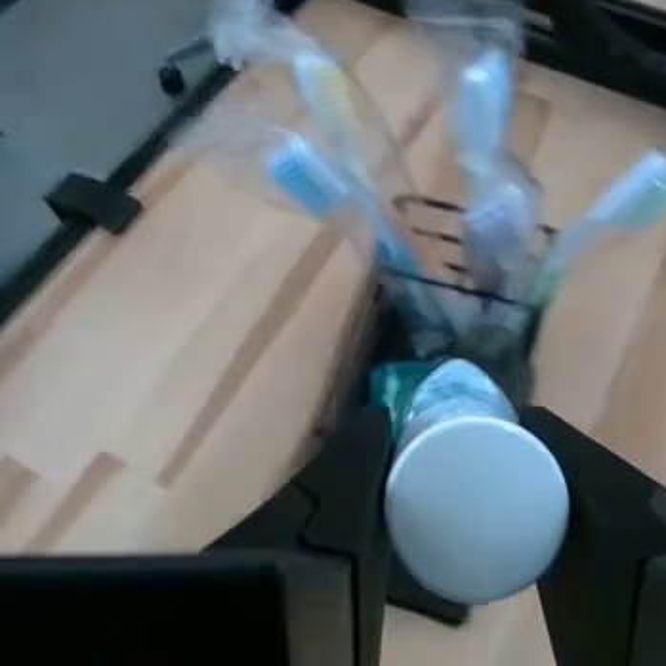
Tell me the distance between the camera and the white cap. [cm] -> 7.5 centimeters.
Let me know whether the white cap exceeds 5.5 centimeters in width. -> Nope.
